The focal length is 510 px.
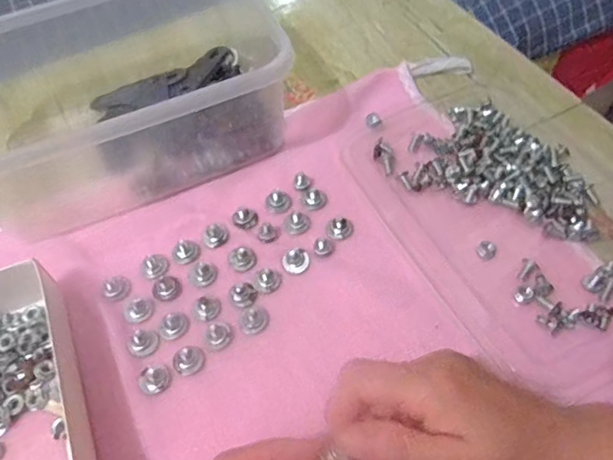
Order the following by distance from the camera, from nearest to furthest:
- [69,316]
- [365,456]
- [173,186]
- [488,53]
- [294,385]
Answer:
[365,456], [294,385], [69,316], [173,186], [488,53]

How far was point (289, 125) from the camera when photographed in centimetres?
41.4

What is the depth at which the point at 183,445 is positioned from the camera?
0.286 meters

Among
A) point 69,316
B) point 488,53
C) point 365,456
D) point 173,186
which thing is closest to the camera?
point 365,456

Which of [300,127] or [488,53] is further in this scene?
[488,53]

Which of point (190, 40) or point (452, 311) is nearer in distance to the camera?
point (452, 311)

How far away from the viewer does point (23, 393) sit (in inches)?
12.06

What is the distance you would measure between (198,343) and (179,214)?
102mm

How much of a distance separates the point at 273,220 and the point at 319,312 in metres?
0.078

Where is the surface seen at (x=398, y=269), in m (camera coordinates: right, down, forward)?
(0.060, 0.026, 0.336)

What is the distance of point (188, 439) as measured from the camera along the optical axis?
28.8 centimetres

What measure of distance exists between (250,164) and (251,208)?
4.3cm

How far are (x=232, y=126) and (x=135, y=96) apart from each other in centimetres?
10.1

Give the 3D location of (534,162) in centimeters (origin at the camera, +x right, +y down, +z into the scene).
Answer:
(16.6, -4.9, 37.4)

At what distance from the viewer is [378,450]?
22.3 centimetres

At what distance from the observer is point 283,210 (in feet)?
1.215

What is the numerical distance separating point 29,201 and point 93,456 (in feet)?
0.668

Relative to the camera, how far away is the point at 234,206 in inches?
14.76

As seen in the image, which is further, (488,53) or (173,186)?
(488,53)

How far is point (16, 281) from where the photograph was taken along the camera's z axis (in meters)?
0.325

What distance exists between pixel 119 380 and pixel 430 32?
1.331ft

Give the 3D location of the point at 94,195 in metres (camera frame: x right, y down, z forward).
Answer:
(-0.161, -0.026, 0.389)

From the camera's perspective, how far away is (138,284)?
13.55 inches
